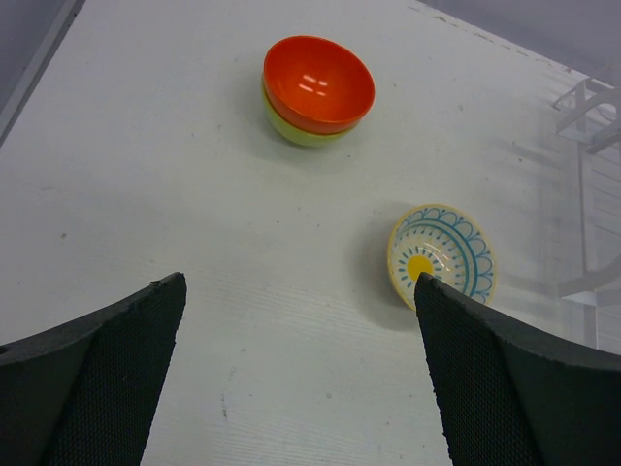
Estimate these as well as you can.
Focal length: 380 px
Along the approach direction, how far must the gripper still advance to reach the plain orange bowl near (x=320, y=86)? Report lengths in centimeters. About 30.7 centimeters along the axis.
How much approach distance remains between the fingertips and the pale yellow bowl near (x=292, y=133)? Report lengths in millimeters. I'd say 247 millimeters.
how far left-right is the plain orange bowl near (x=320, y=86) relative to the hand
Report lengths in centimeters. Approximately 1.5 centimeters to the right.
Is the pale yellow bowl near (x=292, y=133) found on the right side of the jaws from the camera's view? No.
